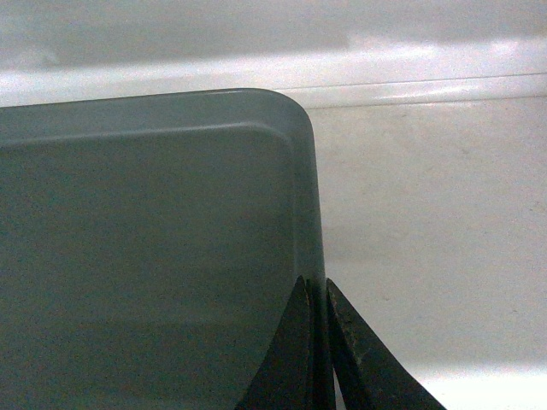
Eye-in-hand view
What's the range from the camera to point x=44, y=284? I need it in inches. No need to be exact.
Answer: Estimated at 5 in.
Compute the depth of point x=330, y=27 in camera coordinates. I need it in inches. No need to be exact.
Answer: Roughly 10 in from the viewpoint.
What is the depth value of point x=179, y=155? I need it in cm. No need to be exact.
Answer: Maybe 16 cm.
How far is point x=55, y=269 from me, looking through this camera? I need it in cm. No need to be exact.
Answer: 13 cm from the camera.
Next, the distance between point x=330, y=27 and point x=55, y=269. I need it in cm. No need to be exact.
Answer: Somewhere around 23 cm.
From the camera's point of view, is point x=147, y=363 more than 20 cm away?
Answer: No.
